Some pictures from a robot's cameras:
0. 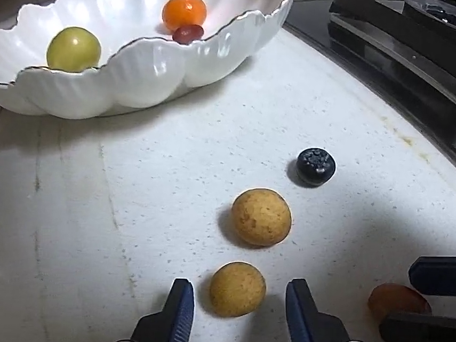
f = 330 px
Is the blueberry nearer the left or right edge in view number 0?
right

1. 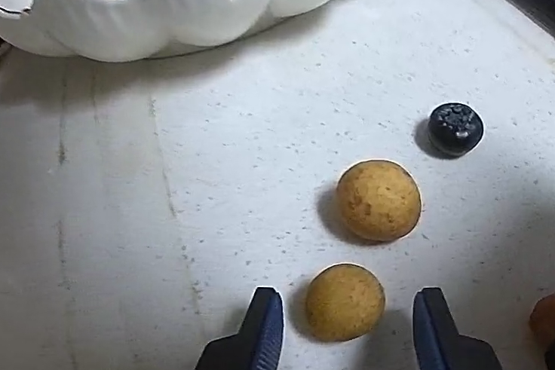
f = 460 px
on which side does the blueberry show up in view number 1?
right

